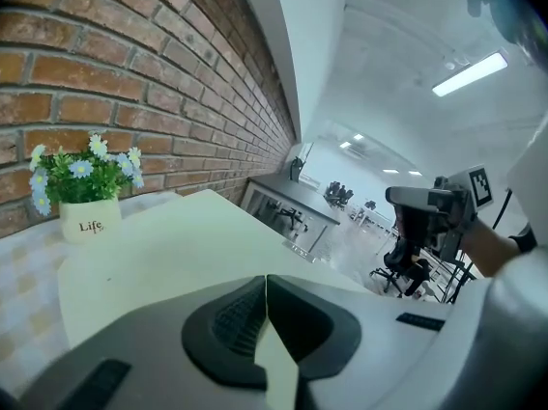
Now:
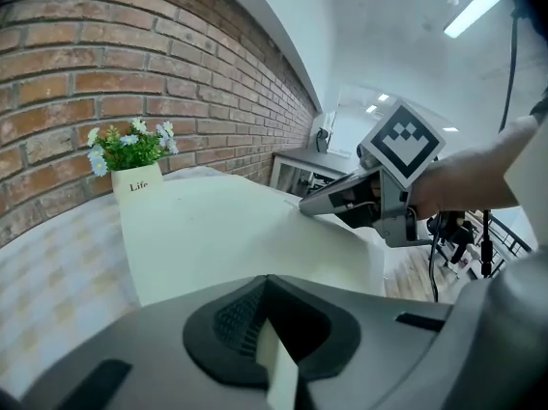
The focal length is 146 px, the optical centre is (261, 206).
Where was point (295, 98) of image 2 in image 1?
[280, 127]
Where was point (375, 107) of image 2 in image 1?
[349, 144]
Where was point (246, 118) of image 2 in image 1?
[229, 141]
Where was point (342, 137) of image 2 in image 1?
[313, 165]
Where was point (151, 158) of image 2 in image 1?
[107, 193]
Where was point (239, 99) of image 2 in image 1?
[226, 121]
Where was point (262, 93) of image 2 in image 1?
[250, 117]
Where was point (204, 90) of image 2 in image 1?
[190, 105]
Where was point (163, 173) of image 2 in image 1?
[123, 200]
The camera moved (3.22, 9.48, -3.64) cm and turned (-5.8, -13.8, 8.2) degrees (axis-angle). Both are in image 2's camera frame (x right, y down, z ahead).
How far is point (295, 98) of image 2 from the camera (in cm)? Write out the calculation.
Match in image 1: (280, 127)
Lens distortion: too large to triangulate
Depth by eye ≈ 120.3 cm
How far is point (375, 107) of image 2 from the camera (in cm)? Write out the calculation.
Match in image 1: (349, 144)
Lens distortion: too large to triangulate
Depth by eye ≈ 321.7 cm
